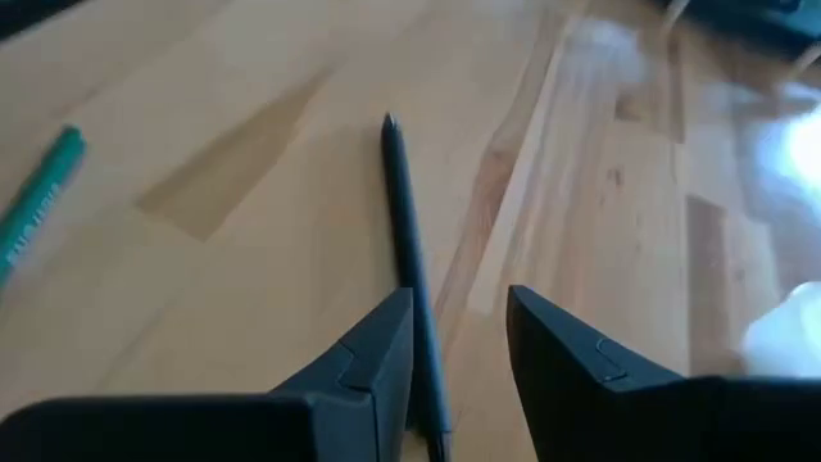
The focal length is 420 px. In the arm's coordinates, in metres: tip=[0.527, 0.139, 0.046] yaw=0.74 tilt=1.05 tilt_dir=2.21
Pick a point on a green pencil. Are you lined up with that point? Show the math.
Green pencil: at (23, 217)
Going straight down, the gripper lands at: (429, 355)
Gap right in the image ≈ -0.138 m
Gap up in the image ≈ 0.035 m
Image right, in the arm's axes = (cos(yaw), sin(yaw)) = (cos(0.74), sin(0.74)) = (0.738, 0.674)
Image up, in the arm's axes = (-sin(yaw), cos(yaw)) = (-0.674, 0.738)
Move = gap right × image right + gap up × image up = -0.138 × (0.738, 0.674) + 0.035 × (-0.674, 0.738) = (-0.125, -0.067) m
New position = tip + move = (0.527, 0.139) + (-0.125, -0.067) = (0.402, 0.072) m
Distance to move = √((-0.125)² + (-0.067)²) = 0.142 m
Lined up (within 0.02 m)? 0.142 ≥ 0.02, so no
